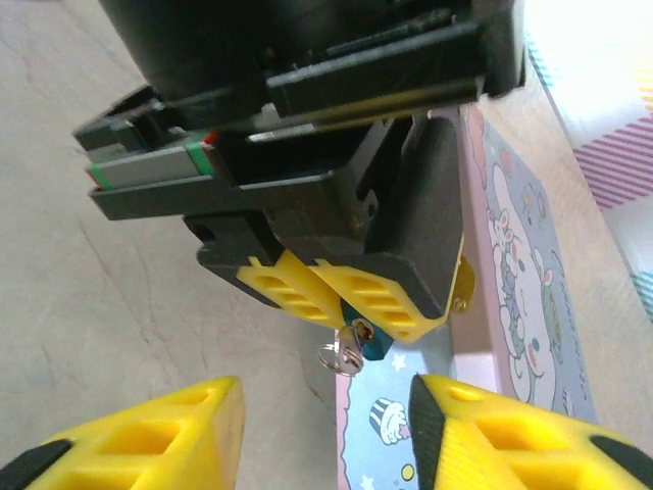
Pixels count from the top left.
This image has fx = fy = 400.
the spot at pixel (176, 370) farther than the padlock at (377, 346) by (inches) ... 1.8
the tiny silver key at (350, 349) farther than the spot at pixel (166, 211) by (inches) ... 1.2
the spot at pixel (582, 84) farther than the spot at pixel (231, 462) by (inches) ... 16.6
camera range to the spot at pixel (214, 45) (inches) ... 2.6
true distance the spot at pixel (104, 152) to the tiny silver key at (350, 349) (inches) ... 3.3
